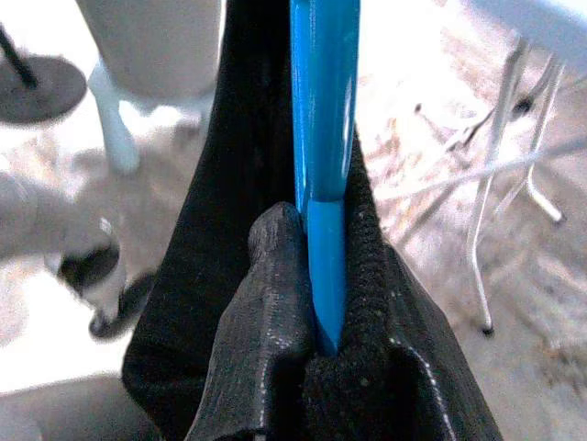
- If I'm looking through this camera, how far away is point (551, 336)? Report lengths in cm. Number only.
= 95.6
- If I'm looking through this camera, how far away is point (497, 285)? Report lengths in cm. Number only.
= 100.4
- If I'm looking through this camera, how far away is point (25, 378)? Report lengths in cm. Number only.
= 78.0
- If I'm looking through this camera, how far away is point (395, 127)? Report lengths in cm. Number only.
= 123.0
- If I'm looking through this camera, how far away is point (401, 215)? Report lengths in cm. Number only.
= 107.3
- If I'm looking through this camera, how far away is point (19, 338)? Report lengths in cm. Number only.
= 81.3
